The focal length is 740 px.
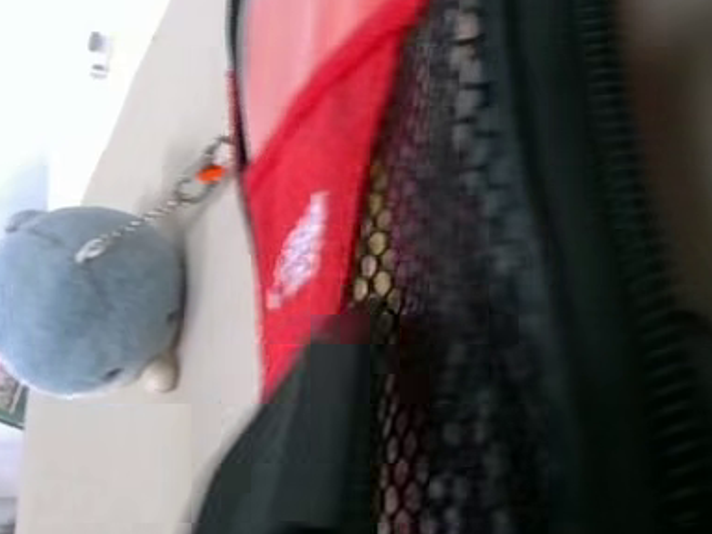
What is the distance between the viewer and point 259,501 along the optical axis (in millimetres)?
65

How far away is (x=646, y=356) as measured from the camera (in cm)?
6.7

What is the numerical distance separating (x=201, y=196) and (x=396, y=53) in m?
0.22

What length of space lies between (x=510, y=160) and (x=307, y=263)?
6.7 centimetres

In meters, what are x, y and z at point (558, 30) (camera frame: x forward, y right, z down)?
(0.072, 0.021, -0.024)

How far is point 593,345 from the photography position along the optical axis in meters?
0.07

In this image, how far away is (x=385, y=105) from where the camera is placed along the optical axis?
11.7 cm

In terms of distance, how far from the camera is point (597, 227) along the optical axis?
6.8cm

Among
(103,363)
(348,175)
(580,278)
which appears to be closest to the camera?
(580,278)

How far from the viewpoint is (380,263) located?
0.355 feet

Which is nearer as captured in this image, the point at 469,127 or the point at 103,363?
the point at 469,127

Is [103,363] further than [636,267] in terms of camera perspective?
Yes

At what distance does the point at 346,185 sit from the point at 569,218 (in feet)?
0.20

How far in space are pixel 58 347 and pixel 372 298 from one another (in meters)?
0.24

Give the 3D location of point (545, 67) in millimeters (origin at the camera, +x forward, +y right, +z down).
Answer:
(72, 19, -20)

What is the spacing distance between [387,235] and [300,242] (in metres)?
0.03

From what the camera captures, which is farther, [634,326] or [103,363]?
[103,363]

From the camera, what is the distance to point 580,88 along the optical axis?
0.07 meters

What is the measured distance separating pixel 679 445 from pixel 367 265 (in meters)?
0.06

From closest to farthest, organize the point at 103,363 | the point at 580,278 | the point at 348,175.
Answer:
the point at 580,278
the point at 348,175
the point at 103,363

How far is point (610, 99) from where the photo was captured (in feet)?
0.24

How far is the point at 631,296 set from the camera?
2.67 inches

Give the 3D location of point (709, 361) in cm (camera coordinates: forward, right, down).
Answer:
(6.8, 3.4, 0.9)
